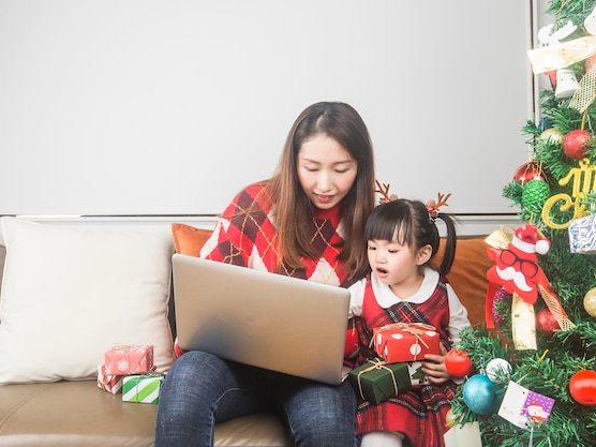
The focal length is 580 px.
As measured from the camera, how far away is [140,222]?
2.13m

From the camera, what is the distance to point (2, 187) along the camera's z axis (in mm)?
2119

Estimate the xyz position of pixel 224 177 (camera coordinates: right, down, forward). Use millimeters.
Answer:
(-270, -170, 2132)

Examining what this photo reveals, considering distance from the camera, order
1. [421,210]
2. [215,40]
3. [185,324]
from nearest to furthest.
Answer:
[185,324] < [421,210] < [215,40]

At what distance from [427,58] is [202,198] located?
978 millimetres

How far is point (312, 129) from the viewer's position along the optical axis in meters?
1.52

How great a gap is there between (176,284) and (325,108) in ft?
2.19

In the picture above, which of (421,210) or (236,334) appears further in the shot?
(421,210)

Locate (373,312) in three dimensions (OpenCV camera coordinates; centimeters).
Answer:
(19, 23, 147)

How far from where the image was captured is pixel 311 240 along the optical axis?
1.58 meters

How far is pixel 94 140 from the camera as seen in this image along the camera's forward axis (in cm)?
211

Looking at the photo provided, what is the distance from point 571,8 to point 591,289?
55cm

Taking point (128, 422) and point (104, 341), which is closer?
point (128, 422)

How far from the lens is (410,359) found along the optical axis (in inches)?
51.9

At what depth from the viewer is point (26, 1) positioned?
2111 millimetres

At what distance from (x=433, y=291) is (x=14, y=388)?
1134mm

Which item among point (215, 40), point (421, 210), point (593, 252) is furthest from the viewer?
point (215, 40)

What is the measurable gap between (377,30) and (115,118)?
1011mm

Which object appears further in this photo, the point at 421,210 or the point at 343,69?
the point at 343,69

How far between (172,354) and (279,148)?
2.78 feet

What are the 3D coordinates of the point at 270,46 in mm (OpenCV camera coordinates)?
(-100, -646, 2114)

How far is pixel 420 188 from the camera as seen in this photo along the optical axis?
2.14 meters

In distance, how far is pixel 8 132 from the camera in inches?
83.2
